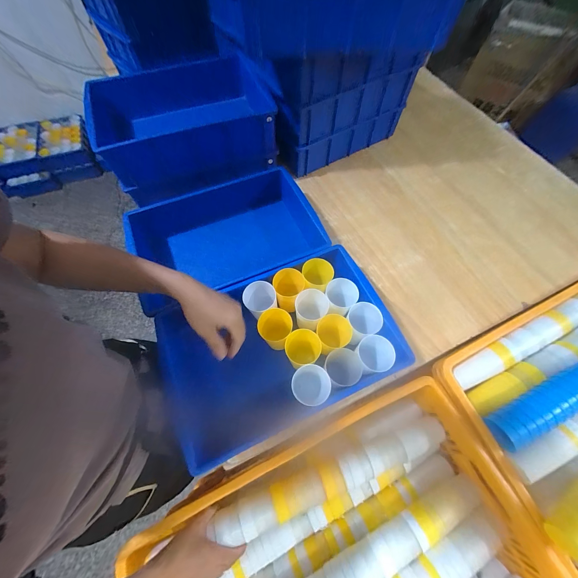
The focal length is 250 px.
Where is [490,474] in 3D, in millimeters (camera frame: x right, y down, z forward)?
(391, 359, 481)

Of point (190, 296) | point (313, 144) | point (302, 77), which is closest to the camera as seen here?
point (190, 296)

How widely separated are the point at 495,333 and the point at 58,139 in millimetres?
2989

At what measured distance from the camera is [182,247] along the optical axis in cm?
64.6

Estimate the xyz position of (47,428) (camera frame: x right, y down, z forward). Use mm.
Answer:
(-195, 113, 200)

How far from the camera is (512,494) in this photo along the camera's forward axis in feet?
1.494

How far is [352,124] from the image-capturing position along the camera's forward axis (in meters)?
0.762

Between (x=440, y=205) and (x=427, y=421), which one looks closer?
(x=427, y=421)

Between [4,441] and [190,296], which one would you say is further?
[190,296]

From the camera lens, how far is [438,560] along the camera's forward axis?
1.490 ft

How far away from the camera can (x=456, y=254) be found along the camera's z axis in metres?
0.694

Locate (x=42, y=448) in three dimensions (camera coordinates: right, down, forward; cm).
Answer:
(-19.2, 12.4, 19.3)

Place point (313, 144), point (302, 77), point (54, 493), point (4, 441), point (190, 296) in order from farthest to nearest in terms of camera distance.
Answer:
1. point (313, 144)
2. point (302, 77)
3. point (190, 296)
4. point (54, 493)
5. point (4, 441)

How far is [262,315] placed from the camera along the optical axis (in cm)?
46.2

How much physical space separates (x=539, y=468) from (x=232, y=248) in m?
0.762

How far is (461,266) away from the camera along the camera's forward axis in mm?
676

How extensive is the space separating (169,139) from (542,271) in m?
1.039

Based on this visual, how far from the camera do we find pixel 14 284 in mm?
229

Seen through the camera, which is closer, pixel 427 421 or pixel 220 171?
pixel 427 421

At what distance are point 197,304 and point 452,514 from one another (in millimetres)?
627

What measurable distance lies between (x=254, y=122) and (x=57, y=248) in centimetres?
49.4

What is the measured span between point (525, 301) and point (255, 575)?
849 mm

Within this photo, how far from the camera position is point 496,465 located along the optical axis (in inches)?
18.55
